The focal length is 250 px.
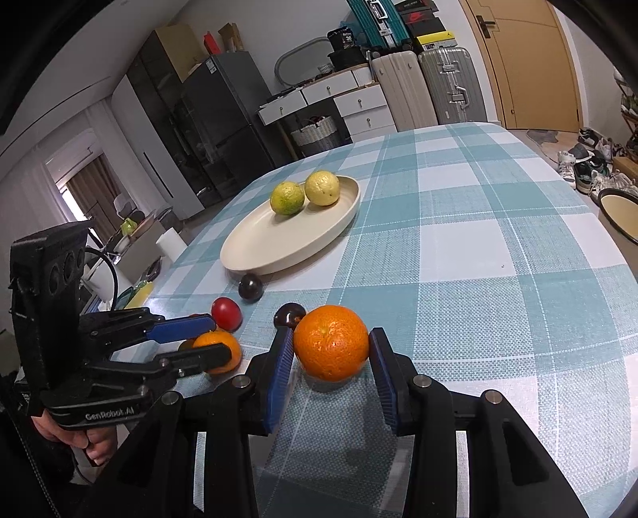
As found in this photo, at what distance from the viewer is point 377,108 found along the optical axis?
4.473 feet

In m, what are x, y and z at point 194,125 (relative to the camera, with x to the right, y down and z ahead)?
(-1.406, -1.556, 1.893)

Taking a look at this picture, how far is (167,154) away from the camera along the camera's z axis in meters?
2.203

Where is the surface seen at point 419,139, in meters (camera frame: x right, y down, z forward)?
(0.181, -0.278, 0.419)

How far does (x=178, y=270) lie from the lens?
0.419 meters

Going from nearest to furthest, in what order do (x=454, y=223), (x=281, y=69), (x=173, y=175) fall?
(x=454, y=223)
(x=281, y=69)
(x=173, y=175)

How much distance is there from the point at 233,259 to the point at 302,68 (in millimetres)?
2157

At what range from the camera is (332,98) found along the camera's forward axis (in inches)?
56.14

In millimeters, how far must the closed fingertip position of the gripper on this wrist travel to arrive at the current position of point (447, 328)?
74

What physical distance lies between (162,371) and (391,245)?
0.208m

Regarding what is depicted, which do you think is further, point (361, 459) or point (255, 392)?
point (361, 459)

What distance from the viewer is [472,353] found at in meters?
0.121

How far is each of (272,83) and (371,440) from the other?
2617 mm

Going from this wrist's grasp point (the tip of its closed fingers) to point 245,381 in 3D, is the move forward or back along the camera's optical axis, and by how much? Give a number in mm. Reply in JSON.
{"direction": "back", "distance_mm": 51}

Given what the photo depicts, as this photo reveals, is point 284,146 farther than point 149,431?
Yes

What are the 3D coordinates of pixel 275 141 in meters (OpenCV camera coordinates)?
(-0.486, -1.183, 1.888)

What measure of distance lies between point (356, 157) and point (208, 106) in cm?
206.3

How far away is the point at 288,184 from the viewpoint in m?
0.320

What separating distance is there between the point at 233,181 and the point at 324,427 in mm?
2694

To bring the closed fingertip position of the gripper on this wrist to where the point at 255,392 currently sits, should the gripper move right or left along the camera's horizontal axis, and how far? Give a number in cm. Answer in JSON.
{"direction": "left", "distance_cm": 2.8}

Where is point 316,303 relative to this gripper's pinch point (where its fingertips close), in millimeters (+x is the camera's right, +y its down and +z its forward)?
(-13, -13, 75)

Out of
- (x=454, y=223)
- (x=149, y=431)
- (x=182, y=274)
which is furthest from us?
(x=182, y=274)

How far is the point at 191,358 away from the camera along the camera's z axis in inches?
5.39

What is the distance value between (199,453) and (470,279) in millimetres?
249

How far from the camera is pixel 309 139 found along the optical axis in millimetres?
1654

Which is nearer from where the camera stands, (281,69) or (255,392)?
(255,392)

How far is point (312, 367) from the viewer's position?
11.3 centimetres
